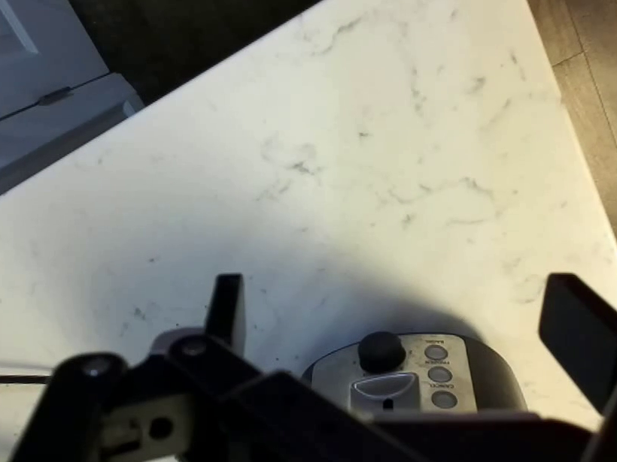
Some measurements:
The camera is separated from the spot at pixel (295, 312) by 38.2 centimeters.
The spot at pixel (527, 342) lies at roughly 37.3 centimeters from the camera.
Measured from the camera, the closer of the spot at pixel (272, 424) and the spot at pixel (138, 366) is the spot at pixel (272, 424).
